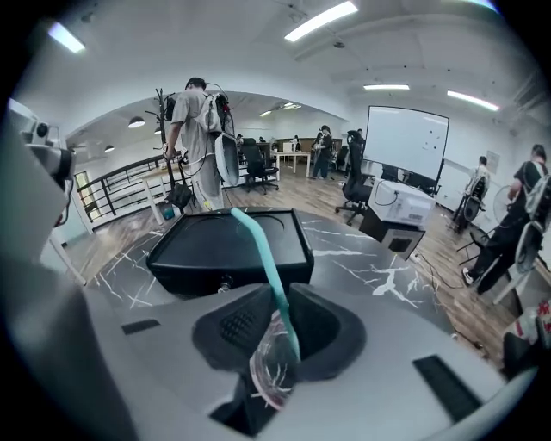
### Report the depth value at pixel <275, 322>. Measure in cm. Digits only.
15.5

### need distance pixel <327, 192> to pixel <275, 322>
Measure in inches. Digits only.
116.6

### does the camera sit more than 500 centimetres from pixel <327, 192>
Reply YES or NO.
NO

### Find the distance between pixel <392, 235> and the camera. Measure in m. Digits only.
0.797

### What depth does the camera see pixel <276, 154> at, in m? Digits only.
3.217

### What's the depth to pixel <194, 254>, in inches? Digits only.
6.7

